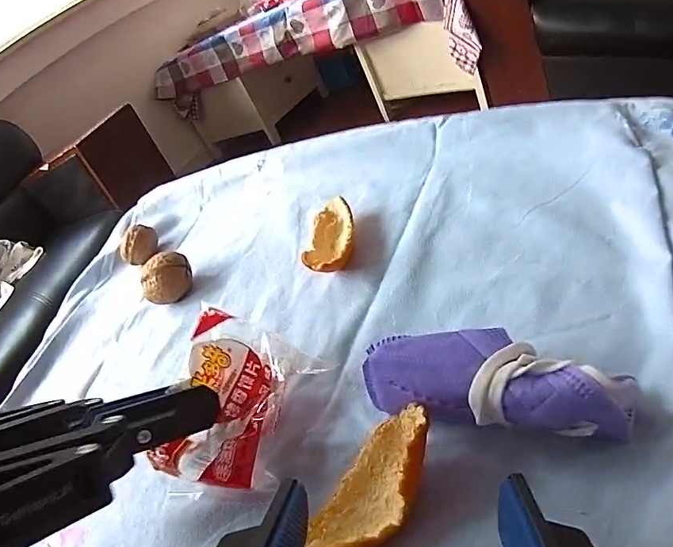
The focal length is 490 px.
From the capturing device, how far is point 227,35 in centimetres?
161.5

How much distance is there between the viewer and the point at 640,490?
116 millimetres

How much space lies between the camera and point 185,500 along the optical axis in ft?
0.647

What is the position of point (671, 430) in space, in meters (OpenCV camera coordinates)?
(0.107, 0.047, 0.124)

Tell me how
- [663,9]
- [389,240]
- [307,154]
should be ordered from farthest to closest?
[663,9] → [307,154] → [389,240]

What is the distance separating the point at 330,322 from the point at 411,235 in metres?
0.068

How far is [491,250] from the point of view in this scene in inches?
9.20

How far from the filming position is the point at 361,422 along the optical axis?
18.9 centimetres

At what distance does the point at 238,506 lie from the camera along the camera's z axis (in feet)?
0.601

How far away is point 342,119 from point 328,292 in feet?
5.605

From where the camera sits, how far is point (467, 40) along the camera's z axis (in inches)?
47.51

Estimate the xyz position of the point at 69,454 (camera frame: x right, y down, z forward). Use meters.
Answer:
(-0.082, 0.049, 0.123)

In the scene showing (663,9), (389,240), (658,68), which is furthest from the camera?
(658,68)

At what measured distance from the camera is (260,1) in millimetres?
1791

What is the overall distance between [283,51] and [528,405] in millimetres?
1657

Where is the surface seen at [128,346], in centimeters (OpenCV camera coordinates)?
(-14.6, 4.5, 31.7)

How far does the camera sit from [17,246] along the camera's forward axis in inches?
45.16

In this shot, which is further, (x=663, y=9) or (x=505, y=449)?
(x=663, y=9)

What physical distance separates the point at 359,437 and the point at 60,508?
115 mm

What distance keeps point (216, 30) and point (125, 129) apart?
1.023 metres

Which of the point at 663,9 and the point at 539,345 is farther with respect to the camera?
the point at 663,9

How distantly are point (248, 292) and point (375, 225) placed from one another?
0.086 meters

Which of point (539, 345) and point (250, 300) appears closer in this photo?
point (539, 345)
